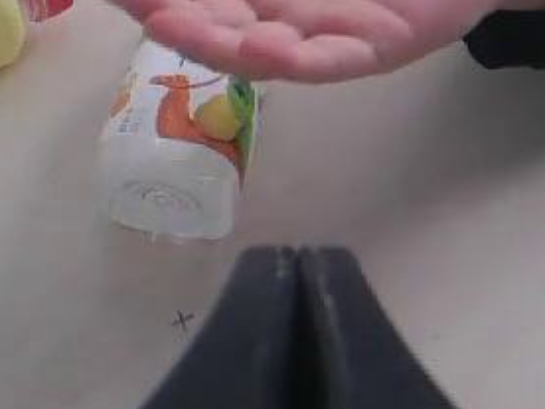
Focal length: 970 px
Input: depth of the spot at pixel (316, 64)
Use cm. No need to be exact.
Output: 30 centimetres.
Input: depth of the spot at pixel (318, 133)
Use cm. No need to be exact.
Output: 48 centimetres.
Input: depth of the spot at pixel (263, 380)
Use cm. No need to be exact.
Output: 9 centimetres.
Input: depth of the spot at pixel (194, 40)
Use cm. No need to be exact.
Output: 29 centimetres.
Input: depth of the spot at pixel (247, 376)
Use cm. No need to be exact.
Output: 9 centimetres.
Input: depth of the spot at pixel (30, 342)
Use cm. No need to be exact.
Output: 40 centimetres.
